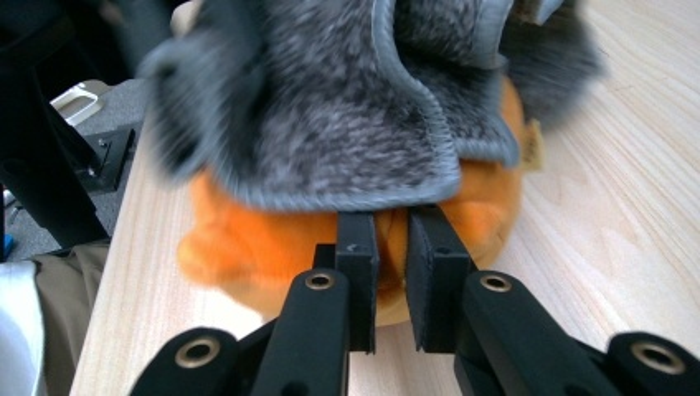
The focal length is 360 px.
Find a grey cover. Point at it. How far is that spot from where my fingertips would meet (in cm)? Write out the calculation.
Where the fingertips would meet: at (378, 219), depth: about 11.2 cm
Grey cover: at (377, 109), depth: about 9.0 cm
Ahead = object depth - fingertip depth = 9.0 - 11.2 = -2.2 cm
Right of the fingertips: about -0.2 cm
Down from the fingertips: about -2.9 cm
Straight-line distance = sqrt(ahead^2 + right^2 + down^2) = sqrt((-2.2)^2 + (-0.2)^2 + (-2.9)^2) = 3.6 cm
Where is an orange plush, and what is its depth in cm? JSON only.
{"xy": [246, 246], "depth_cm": 9.2}
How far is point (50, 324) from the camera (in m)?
0.242
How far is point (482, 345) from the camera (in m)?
0.059
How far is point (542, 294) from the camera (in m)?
0.156
